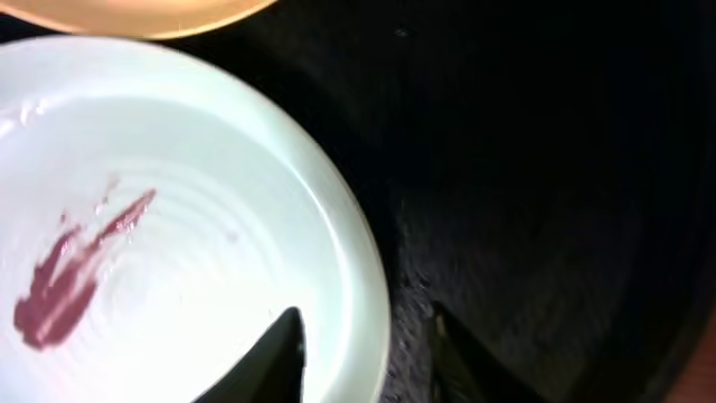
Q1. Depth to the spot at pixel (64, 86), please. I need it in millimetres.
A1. 121 mm.

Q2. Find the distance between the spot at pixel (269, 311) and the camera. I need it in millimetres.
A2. 136 mm.

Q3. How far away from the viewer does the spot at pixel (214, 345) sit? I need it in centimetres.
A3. 13.9 cm.

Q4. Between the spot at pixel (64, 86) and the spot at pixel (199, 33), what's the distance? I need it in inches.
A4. 2.0 in.

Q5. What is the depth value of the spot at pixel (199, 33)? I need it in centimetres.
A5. 11.9 cm.

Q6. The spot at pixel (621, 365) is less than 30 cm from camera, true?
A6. Yes.

